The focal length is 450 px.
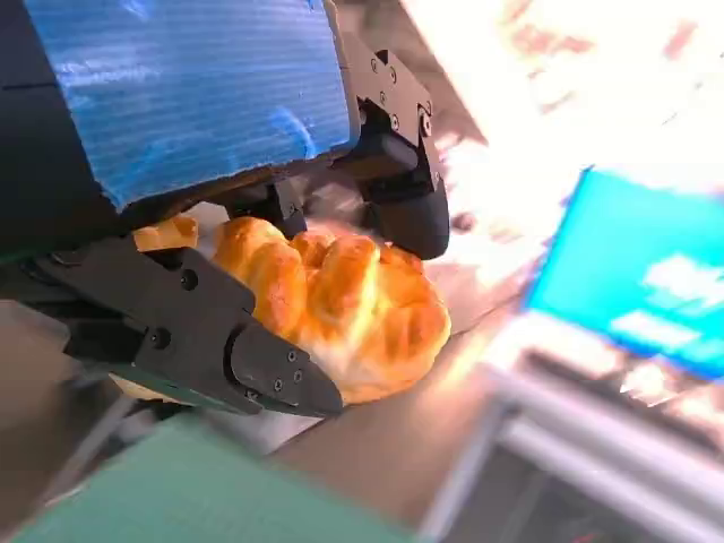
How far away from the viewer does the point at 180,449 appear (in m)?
0.387

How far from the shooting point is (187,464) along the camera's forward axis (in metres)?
0.373

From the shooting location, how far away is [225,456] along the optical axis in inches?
15.92

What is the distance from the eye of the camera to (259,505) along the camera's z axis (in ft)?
1.198

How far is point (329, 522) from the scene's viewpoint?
1.246 ft

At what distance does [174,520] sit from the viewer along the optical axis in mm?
316

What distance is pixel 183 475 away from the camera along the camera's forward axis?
361mm

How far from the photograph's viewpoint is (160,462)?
36.3 cm
